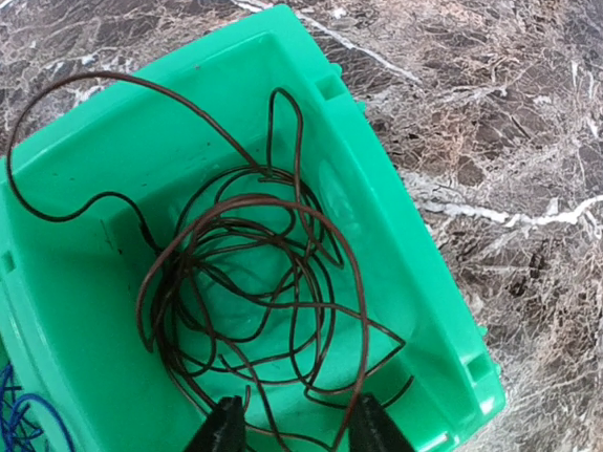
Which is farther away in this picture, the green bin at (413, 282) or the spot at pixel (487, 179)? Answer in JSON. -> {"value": "spot at pixel (487, 179)"}
